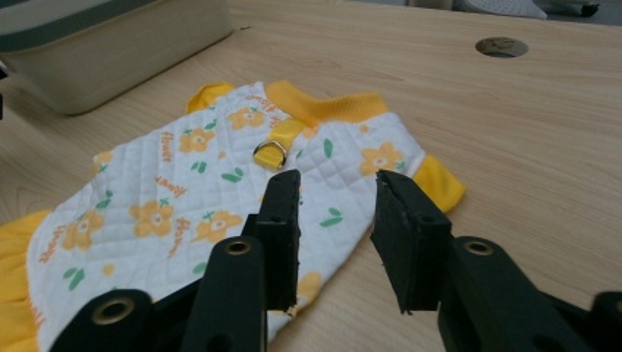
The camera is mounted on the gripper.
(1) So how far is the spot at pixel (568,242) from the spot at pixel (15,197) in cm? Format: JSON
Solution: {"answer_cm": 38.2}
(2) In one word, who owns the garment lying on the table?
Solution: Unknown
(3) How long would a straight line from the spot at pixel (508,131) to the spot at pixel (100,143) be in cm? Format: JSON
Solution: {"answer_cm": 34.6}
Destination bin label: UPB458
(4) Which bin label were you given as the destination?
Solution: Bin label UPB458
(5) What is the depth value of the white quilted bodice seen at (220,198) in cm? Format: JSON
Solution: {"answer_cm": 21.0}
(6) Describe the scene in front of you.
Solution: A small white quilted garment with a flower print and yellow trim lies on a light wood-grain surface. A beige bin sits behind it at the upper left, and my two black gripper fingers reach in from the bottom.
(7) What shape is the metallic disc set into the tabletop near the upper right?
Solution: It is round.
(8) What's the straight distance from the white quilted bodice seen at (220,198) over to the spot at pixel (440,264) in cm? Format: JSON
Solution: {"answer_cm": 16.4}
